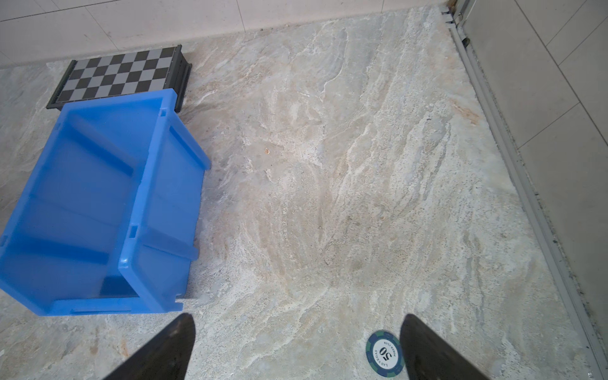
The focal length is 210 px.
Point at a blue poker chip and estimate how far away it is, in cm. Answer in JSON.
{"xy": [383, 347], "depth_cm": 23.4}
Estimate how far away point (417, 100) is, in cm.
34.9
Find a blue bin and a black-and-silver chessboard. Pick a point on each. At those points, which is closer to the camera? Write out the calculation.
Blue bin: pixel (98, 252), depth ≈ 30.1 cm
Black-and-silver chessboard: pixel (148, 70), depth ≈ 41.2 cm
Depths: 30.1 < 41.2
Closer to the camera: blue bin
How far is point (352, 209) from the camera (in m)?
0.295
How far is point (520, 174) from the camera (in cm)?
32.3
